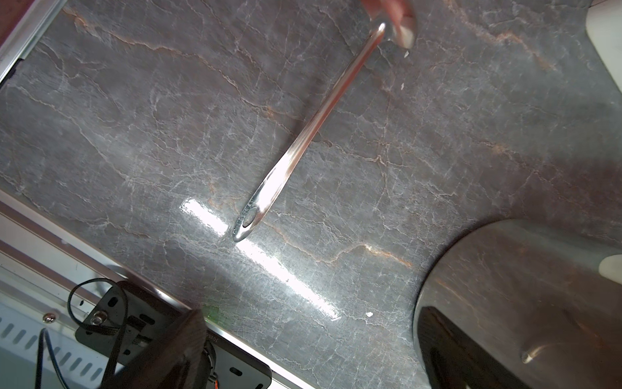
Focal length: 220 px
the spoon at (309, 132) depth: 8.8 inches
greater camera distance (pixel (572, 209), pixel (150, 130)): pixel (572, 209)
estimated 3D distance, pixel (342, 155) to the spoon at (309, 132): 1.7 inches
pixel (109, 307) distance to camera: 8.6 inches
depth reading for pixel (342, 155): 9.3 inches
